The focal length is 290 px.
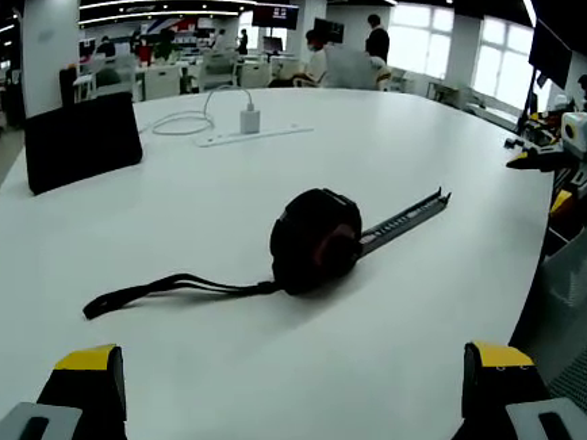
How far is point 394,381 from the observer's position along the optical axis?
0.186 m

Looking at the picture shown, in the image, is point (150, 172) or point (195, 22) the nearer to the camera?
point (150, 172)

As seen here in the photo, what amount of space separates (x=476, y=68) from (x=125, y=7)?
7598 millimetres

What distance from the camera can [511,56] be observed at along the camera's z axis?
11.072 ft

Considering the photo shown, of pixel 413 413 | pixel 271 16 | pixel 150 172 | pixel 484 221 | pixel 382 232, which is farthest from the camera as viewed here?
pixel 271 16

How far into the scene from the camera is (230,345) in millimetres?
206

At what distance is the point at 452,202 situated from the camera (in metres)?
0.436

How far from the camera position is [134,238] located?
0.974ft

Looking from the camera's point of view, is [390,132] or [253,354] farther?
[390,132]

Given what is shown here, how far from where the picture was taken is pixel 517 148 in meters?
0.955

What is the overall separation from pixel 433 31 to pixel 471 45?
2.960ft

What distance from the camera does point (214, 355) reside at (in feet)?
0.648

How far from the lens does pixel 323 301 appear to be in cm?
25.3

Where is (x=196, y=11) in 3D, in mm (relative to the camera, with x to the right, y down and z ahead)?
(-2328, -4809, 5147)

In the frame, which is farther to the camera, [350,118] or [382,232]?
[350,118]

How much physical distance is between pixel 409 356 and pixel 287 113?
0.766 meters

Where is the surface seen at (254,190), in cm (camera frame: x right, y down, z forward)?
(-5.6, -4.2, 40.9)

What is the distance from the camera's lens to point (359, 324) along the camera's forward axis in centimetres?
23.2

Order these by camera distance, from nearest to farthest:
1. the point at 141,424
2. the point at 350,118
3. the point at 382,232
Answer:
the point at 141,424 → the point at 382,232 → the point at 350,118

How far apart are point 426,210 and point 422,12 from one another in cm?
638.0

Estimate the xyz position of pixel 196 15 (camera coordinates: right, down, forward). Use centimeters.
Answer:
(-233.9, -474.3, 523.0)

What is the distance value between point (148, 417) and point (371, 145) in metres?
0.643

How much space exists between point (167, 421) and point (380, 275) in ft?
0.777
